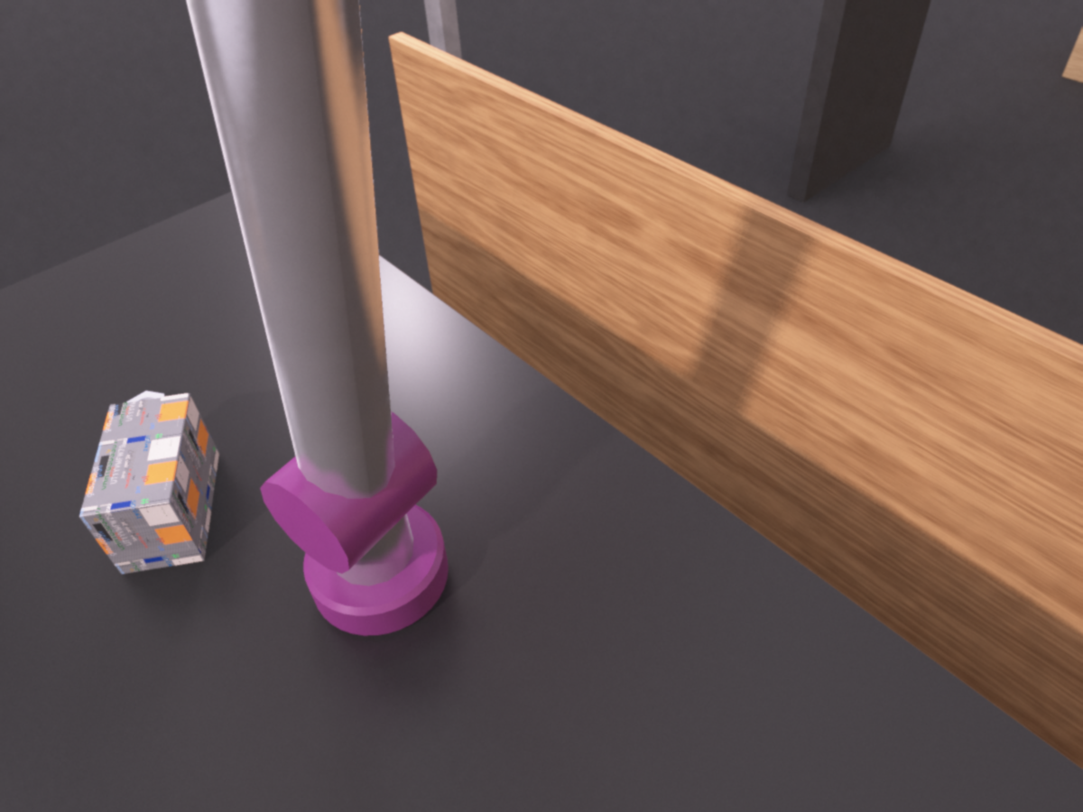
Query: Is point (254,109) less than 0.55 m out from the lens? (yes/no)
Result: Yes
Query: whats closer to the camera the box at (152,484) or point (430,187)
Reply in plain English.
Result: The box at (152,484) sits closer.
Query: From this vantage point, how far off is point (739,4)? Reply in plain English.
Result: Estimated at 3.30 m.
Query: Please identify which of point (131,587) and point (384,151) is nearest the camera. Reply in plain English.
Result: Point (131,587) sits closer.
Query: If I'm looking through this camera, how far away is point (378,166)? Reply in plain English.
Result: Roughly 2.52 m from the viewpoint.
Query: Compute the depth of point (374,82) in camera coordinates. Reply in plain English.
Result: Roughly 2.94 m.
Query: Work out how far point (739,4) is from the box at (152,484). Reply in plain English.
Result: Straight line: 3.35 m.
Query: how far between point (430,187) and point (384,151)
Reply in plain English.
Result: Best guess: 1.51 m.
